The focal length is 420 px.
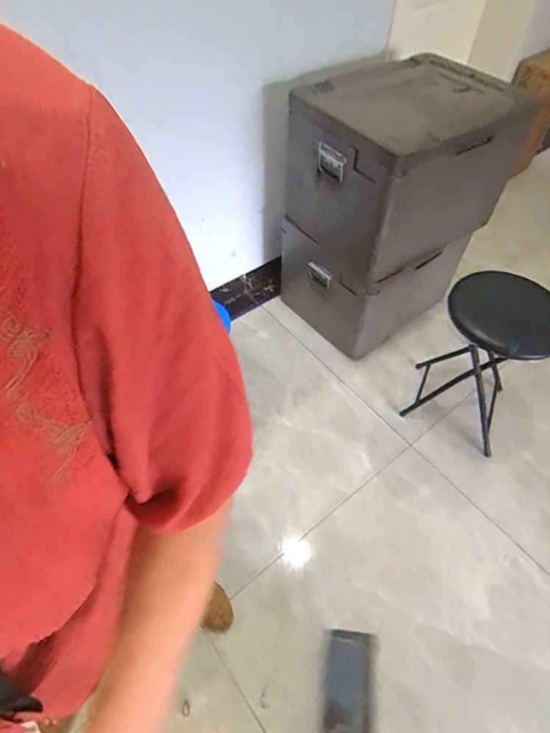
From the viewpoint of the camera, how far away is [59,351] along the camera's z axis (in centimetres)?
18.3

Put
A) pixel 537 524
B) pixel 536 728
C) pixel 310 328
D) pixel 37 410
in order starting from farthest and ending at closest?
pixel 310 328, pixel 537 524, pixel 536 728, pixel 37 410

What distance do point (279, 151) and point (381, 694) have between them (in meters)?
1.459

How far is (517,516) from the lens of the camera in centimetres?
120.5

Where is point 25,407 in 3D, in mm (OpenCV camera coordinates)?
(-110, 18, 188)

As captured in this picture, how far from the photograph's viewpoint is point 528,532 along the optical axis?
1172 millimetres

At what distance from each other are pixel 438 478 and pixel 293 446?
448mm

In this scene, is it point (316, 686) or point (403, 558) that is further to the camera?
point (403, 558)

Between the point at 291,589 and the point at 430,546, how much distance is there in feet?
1.299

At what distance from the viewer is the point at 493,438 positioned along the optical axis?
1347 mm

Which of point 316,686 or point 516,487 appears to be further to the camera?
point 516,487

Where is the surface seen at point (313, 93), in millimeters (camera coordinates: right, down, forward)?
(107, -758, 1182)

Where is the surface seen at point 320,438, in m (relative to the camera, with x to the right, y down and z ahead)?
(0.145, 0.230, 1.343)

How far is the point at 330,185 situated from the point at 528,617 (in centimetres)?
121.6

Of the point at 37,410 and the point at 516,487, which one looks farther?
the point at 516,487

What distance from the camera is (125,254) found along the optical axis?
17.7cm

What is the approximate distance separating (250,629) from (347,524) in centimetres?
36.4

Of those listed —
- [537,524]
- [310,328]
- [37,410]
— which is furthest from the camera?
[310,328]

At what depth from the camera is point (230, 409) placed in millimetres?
300

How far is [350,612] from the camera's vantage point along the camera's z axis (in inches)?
41.85

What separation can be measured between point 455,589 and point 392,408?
21.64 inches

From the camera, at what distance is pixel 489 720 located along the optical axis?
918mm

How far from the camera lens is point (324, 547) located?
116.1 cm
